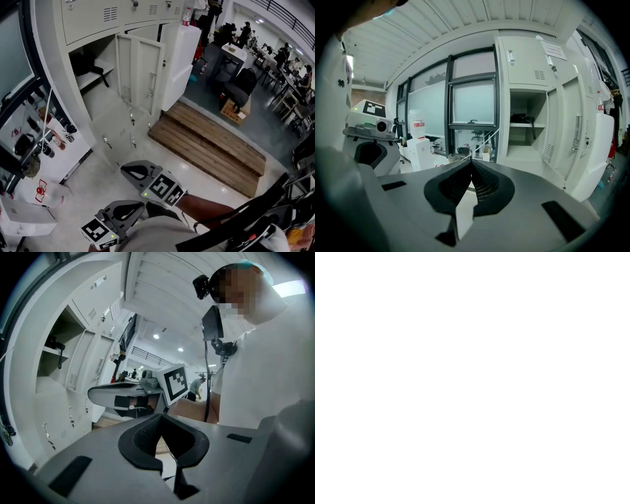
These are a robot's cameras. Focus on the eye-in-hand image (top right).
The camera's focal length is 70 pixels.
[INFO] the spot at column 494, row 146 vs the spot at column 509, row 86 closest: the spot at column 509, row 86
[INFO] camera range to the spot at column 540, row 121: 0.45 metres
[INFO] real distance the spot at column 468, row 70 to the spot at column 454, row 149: 1.62 metres
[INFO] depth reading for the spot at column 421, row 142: 1.01 metres
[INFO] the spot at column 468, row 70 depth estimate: 1.23 metres
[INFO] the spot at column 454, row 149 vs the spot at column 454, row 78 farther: the spot at column 454, row 149
